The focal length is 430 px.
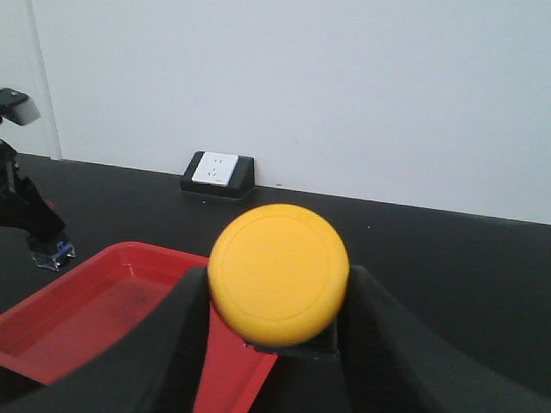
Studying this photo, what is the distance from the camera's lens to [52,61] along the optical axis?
1.060m

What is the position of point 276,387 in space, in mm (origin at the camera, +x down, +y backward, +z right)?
(203, -446, 2)

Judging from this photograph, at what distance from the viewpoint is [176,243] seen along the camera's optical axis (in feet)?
2.426

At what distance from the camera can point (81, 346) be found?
1.665 ft

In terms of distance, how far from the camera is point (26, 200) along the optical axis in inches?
17.12

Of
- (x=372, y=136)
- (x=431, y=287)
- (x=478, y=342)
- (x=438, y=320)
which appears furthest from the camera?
(x=372, y=136)

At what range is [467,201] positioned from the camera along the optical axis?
843 millimetres

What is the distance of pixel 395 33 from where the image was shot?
0.773 m

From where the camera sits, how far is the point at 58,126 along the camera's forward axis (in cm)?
113.5

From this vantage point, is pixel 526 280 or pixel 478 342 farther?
pixel 526 280

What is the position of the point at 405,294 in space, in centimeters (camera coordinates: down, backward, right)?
(14.5, -60.5, 18.4)

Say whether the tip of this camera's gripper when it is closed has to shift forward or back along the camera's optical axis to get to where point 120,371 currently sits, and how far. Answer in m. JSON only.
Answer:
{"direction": "back", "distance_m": 0.051}

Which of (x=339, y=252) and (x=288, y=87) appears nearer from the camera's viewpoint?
(x=339, y=252)

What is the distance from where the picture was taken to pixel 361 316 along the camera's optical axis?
96 millimetres

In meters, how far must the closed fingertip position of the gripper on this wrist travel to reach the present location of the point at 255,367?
0.386

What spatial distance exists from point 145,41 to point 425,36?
0.590 metres

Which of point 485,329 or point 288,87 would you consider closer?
point 485,329

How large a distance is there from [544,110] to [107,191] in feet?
2.874

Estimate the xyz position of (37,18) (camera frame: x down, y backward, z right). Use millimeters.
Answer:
(-417, -1026, -567)

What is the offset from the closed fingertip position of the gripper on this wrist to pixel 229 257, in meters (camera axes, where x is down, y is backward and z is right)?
(-0.013, 0.010, -0.012)

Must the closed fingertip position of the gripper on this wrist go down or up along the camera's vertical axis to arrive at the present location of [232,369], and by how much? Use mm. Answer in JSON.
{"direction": "down", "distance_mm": 165}

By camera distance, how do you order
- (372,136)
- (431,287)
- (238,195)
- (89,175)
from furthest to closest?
(89,175)
(238,195)
(372,136)
(431,287)

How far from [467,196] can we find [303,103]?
1.228ft

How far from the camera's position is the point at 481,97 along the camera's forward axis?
2.512 feet

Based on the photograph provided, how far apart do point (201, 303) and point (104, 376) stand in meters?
0.036

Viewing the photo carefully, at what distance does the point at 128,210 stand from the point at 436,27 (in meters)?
0.672

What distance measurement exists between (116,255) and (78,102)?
0.588 metres
